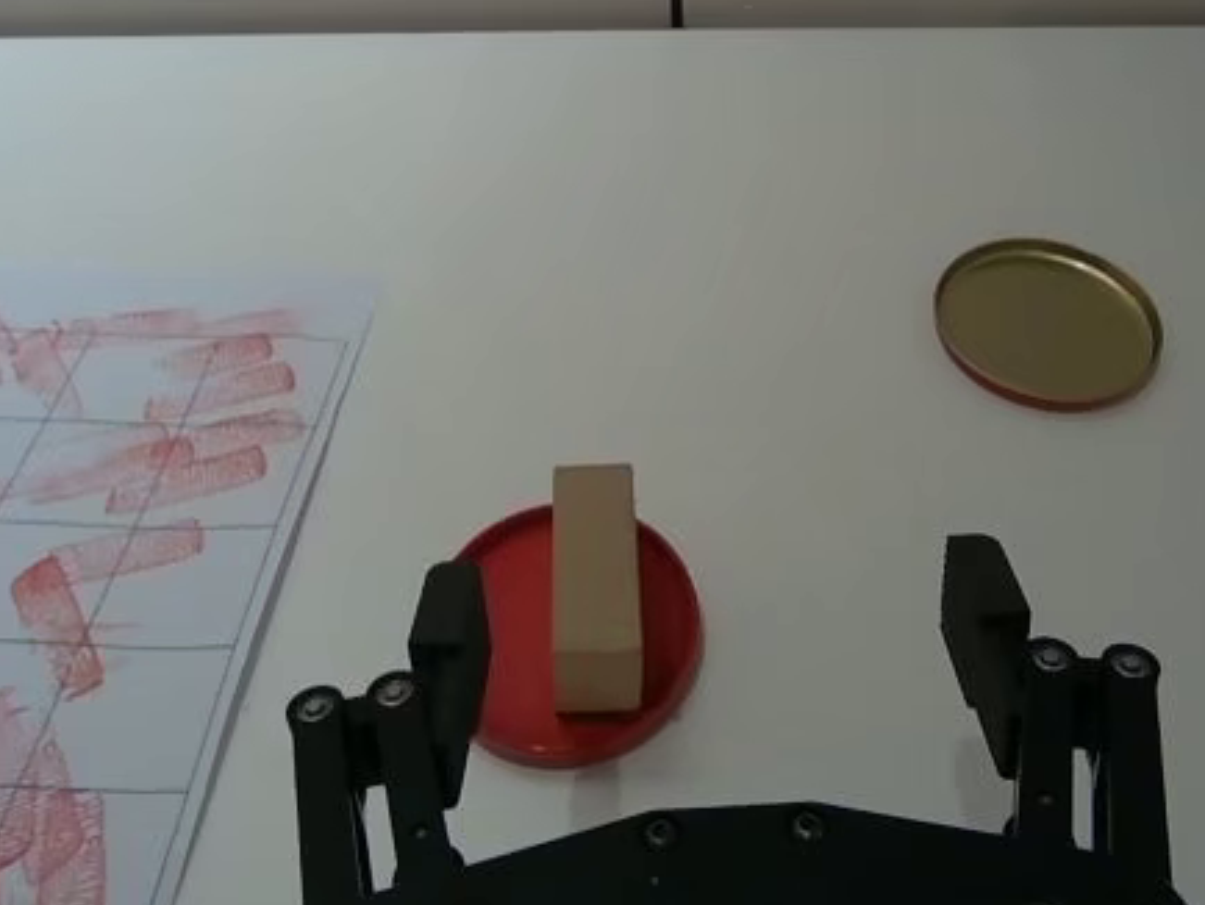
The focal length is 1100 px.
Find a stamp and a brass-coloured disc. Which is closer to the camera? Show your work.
Stamp: pixel (598, 589), depth ≈ 22.3 cm
Brass-coloured disc: pixel (1048, 326), depth ≈ 32.8 cm
Depths: 22.3 < 32.8
Closer: stamp
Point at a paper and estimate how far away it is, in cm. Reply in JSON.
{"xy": [48, 548], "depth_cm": 27.5}
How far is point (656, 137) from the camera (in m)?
0.388
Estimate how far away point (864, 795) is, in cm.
24.0
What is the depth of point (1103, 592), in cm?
27.3
